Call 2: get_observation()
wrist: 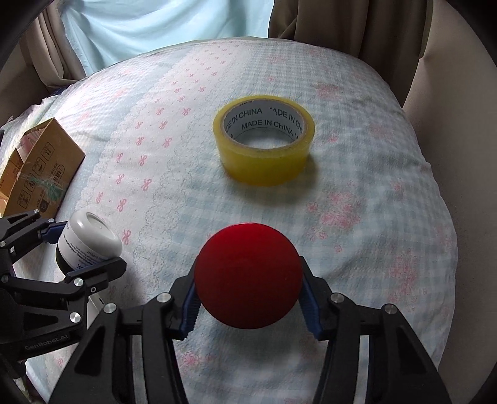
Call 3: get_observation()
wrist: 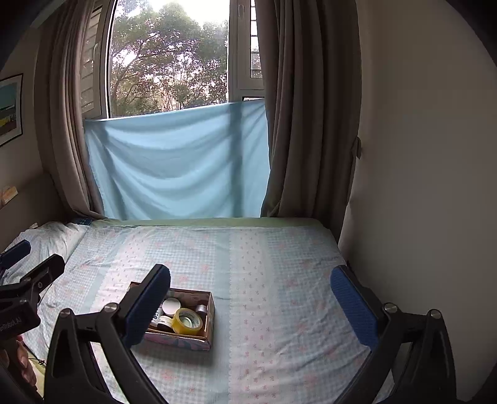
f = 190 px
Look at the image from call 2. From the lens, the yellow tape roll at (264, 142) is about 7.6 inches away.
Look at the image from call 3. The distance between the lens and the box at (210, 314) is 20.4 inches.
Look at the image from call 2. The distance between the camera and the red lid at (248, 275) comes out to 3.2 inches.
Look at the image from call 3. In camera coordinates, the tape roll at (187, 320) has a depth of 20.6 inches.
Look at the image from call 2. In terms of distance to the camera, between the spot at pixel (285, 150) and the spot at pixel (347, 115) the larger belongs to the spot at pixel (347, 115).
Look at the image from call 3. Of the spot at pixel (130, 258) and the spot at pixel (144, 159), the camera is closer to the spot at pixel (130, 258).
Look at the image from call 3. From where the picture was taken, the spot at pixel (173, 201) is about 48.0 inches away.
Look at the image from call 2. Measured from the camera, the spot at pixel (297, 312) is 4.9 inches away.
